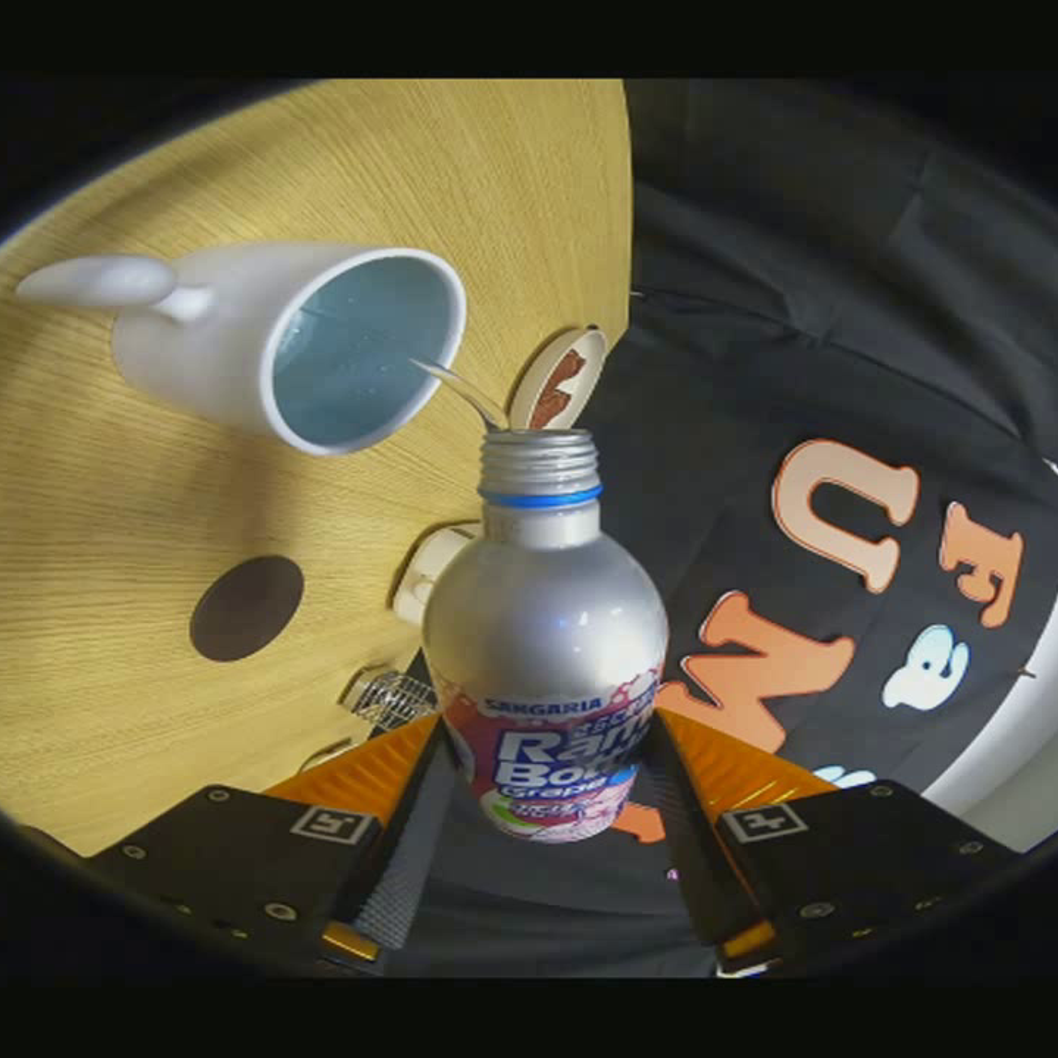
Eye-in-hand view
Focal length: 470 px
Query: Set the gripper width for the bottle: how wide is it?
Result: About 2.4 inches
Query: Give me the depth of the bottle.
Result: About 4.0 inches
